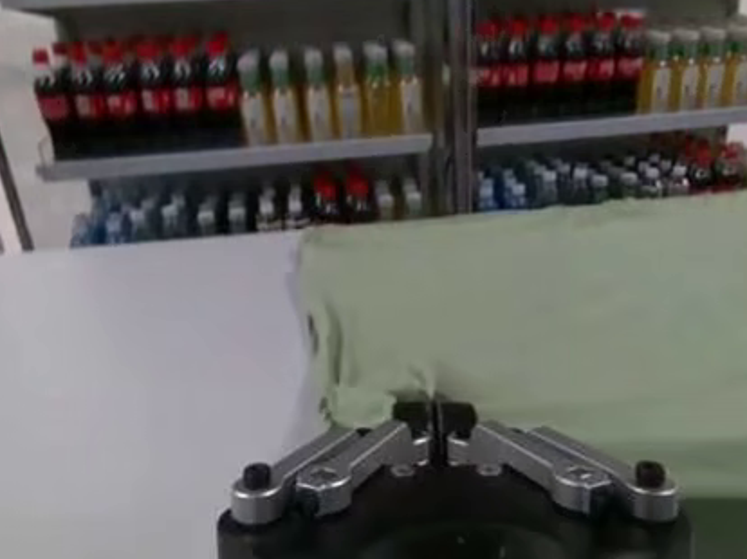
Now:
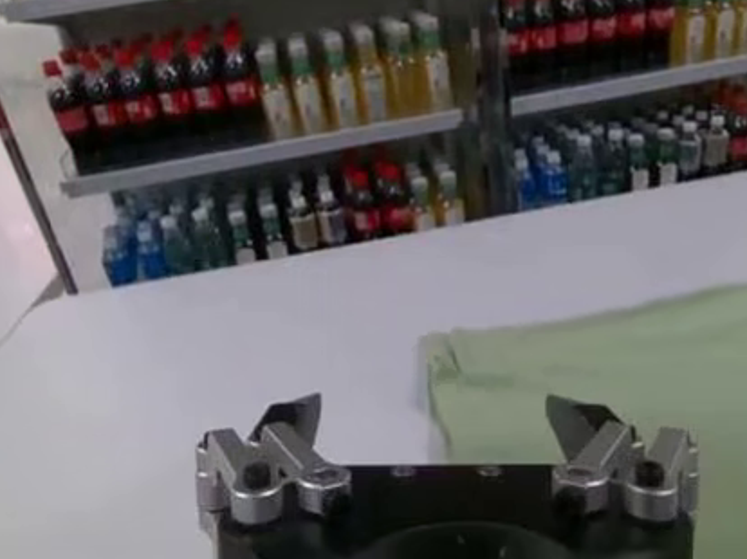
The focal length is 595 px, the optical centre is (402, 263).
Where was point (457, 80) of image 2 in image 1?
[430, 106]
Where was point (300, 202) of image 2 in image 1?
[268, 209]
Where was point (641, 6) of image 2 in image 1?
[611, 54]
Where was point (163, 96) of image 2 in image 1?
[145, 93]
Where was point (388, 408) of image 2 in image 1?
[259, 368]
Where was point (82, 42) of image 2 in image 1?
[77, 38]
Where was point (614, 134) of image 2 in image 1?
[579, 173]
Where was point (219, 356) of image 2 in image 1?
[123, 315]
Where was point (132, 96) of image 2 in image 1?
[115, 90]
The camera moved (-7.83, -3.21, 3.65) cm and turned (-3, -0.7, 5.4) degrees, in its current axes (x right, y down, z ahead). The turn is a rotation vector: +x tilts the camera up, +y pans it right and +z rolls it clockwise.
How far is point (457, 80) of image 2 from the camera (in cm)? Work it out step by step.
Match in image 1: (430, 106)
Lens distortion: small
With the camera's turn undone = (430, 106) rotated by (3, 0.7, -5.4) degrees = (421, 70)
Parallax in x = 421 - 457 = -36 px
Pixels from centre = 421 - 402 = 19 px
Depth = (focal length * move right - pixels from centre * move ahead) / parallax = (595 * (-7.83) - 19 * 3.65) / (-36) = (-4658.85 - 69.35) / (-36) = -4728.2 / (-36) = 131.3 cm
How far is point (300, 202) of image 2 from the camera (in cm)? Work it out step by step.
Match in image 1: (268, 209)
Lens distortion: small
With the camera's turn undone = (268, 209) rotated by (3, 0.7, -5.4) degrees = (269, 190)
Parallax in x = 269 - 300 = -31 px
Pixels from centre = 269 - 402 = -133 px
Depth = (focal length * move right - pixels from centre * move ahead) / parallax = (595 * (-7.83) - (-133) * 3.65) / (-31) = (-4658.85 - (-485.45)) / (-31) = -4173.4 / (-31) = 134.6 cm
